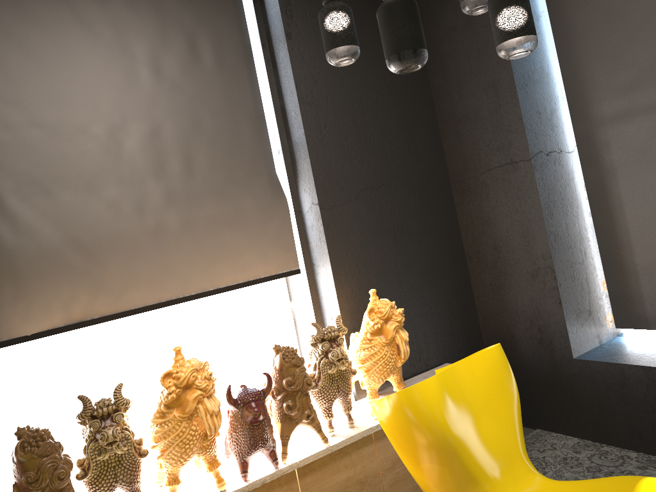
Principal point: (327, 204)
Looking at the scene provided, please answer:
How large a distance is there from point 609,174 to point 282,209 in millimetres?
2001

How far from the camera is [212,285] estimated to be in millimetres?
3158

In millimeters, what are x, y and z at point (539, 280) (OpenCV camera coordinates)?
(1295, 465, 3467)

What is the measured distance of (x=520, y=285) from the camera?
3.59m

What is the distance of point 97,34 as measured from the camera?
3.00 metres

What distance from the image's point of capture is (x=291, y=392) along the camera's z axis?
2612 millimetres

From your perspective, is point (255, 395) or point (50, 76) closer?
point (255, 395)

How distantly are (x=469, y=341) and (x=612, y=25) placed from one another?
7.11 feet

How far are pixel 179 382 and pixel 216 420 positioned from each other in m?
0.24

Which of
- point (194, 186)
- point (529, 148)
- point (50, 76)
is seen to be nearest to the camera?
point (50, 76)

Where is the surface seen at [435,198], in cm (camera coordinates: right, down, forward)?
(74, -5, 386)

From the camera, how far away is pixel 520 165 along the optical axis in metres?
3.46

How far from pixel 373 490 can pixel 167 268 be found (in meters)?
1.55

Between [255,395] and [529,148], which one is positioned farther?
[529,148]

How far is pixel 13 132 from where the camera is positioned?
8.91 ft

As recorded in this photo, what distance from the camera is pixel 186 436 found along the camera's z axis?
2304 millimetres

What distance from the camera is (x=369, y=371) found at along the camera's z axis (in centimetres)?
291

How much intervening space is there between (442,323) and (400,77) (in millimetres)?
1670

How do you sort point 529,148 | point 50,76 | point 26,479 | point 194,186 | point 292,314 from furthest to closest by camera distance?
point 292,314 → point 529,148 → point 194,186 → point 50,76 → point 26,479

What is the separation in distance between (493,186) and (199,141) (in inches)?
73.4

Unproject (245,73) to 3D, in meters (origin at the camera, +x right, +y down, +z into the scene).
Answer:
(-0.50, -0.80, 3.45)

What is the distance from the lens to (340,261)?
3376 millimetres

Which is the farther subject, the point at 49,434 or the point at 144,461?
the point at 144,461
